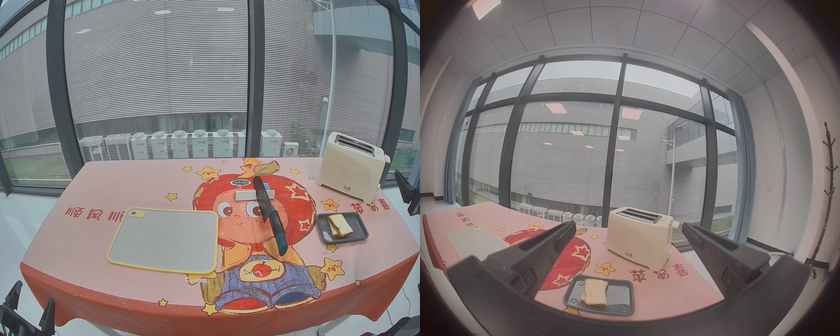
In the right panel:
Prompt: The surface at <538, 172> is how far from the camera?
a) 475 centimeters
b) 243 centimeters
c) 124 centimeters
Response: c

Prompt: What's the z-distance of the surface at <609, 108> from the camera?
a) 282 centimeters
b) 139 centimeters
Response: b

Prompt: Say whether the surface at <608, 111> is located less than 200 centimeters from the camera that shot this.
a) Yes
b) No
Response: a

